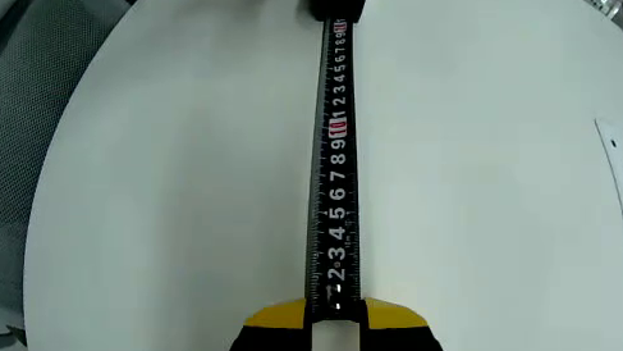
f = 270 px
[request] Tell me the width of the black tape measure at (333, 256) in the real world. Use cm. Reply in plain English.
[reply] For the black tape measure at (333, 256), the width is 2.2 centimetres.
